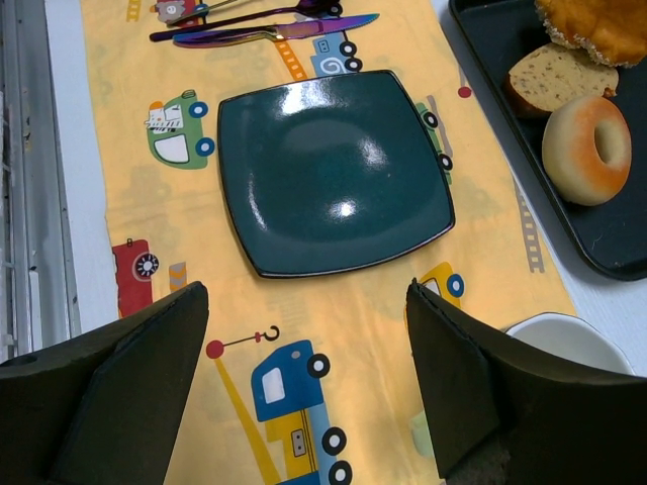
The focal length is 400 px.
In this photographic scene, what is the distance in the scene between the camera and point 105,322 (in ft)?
1.02

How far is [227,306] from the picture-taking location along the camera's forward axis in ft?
1.04

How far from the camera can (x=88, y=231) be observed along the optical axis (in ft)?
1.10

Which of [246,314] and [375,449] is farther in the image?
[246,314]

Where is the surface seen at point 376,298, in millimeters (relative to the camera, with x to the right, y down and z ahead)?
(43, 41, 323)

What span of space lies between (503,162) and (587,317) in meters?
0.15

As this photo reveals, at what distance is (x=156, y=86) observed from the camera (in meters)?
0.39

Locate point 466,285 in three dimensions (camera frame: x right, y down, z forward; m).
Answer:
(0.119, 0.031, 0.329)

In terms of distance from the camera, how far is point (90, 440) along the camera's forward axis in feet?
0.23

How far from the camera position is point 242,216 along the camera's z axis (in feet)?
1.06

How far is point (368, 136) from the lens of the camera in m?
0.35

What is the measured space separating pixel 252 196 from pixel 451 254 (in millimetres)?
175

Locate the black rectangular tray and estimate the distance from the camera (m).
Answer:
(627, 243), 0.350 m

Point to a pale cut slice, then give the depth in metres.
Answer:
(555,80), 0.379 metres

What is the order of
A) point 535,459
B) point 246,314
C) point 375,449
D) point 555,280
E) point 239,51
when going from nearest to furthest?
point 535,459
point 375,449
point 246,314
point 555,280
point 239,51

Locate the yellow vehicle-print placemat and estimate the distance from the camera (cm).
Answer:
(354, 314), 31.8 cm

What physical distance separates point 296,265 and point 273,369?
8.2cm

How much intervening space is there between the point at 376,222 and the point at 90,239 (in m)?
0.24

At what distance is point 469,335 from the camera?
95 mm

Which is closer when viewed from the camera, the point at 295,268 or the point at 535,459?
the point at 535,459
